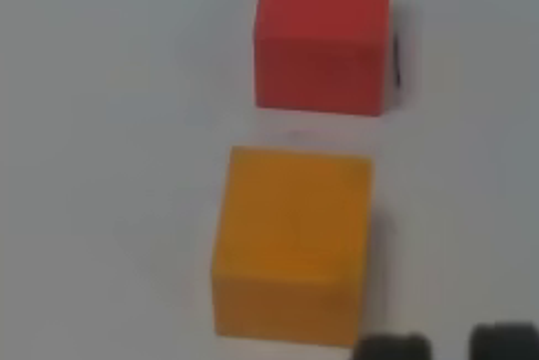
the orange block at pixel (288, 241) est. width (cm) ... 4.0
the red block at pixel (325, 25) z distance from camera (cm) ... 40.4
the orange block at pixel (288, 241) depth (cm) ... 36.1
